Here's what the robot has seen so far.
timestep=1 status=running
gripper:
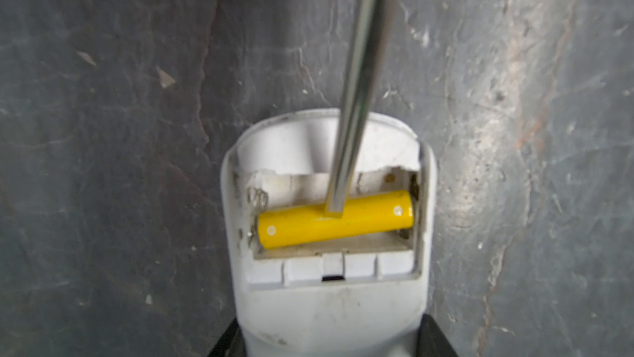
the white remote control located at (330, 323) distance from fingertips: 2.1 centimeters
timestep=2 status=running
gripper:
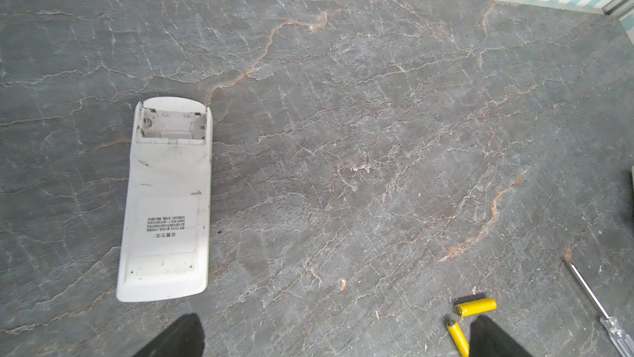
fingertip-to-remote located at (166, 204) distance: 16.7 centimeters
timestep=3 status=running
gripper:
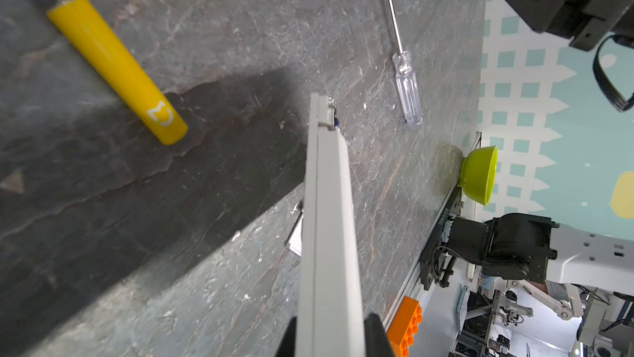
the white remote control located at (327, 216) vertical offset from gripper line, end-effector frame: up by 3.8 centimeters
